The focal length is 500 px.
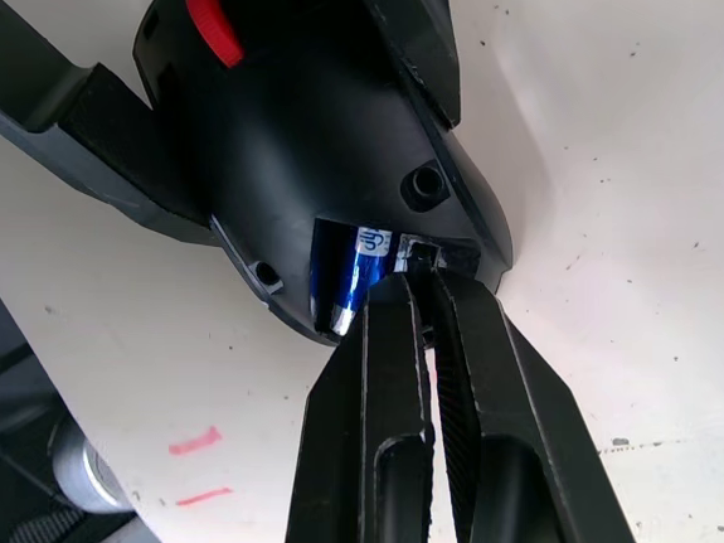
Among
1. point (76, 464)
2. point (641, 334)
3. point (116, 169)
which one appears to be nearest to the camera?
point (116, 169)

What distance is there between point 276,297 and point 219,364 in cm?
5.1

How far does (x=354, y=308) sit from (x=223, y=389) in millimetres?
65

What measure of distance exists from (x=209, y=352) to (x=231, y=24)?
9.4 cm

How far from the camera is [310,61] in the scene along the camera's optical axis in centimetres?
9.4

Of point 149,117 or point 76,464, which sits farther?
point 76,464

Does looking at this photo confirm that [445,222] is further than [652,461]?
No

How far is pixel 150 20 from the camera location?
107 mm

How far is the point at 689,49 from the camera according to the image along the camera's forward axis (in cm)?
10.0

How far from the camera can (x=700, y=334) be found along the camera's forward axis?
0.121 m

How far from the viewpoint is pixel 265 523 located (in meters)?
0.174

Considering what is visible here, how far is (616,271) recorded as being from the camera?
0.119m

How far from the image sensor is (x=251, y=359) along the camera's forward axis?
149mm

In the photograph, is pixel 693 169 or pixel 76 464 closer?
pixel 693 169

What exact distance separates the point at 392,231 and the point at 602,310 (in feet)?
0.204

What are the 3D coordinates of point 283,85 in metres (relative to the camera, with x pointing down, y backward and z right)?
(-0.037, -0.096, -0.015)

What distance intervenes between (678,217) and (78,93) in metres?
0.132

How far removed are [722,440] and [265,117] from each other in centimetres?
14.0

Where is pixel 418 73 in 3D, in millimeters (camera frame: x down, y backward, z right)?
(-36, -90, 10)

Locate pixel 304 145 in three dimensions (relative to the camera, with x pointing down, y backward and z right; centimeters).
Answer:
(-2.5, -9.8, -1.2)

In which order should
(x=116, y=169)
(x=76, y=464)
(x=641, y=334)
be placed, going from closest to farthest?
(x=116, y=169) < (x=641, y=334) < (x=76, y=464)

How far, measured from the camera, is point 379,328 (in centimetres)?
7.8

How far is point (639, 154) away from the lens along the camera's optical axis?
110mm
